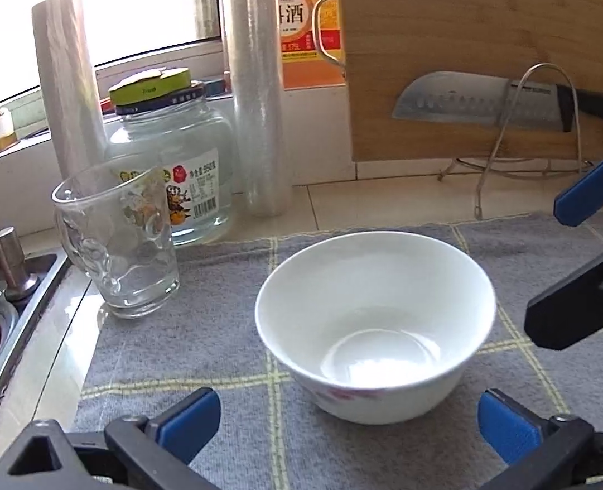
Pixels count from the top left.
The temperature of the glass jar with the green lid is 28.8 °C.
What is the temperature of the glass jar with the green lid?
28.8 °C
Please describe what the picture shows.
A gripper with blue-padded fingers is positioned near a white bowl on a grey checked cloth, with a glass mug, a glass jar, a wooden board and a knife behind it.
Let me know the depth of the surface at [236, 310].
266 millimeters
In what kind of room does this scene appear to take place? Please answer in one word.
Kitchen
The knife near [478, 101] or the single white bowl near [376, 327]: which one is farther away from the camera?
the knife
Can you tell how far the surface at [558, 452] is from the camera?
67 millimeters
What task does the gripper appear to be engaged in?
Reaching for a bowl
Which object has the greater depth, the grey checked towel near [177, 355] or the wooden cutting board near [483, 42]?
the wooden cutting board
